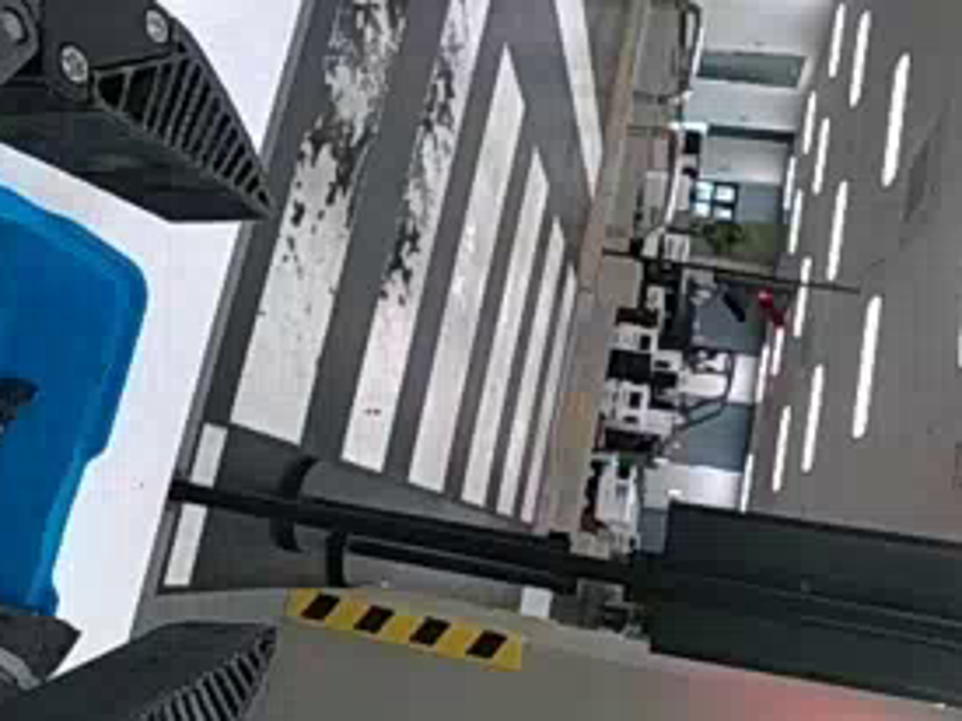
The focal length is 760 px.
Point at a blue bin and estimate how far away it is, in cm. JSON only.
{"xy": [64, 292], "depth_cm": 45.6}
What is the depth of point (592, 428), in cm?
791.6
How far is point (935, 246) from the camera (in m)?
5.465
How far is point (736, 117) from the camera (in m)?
10.446
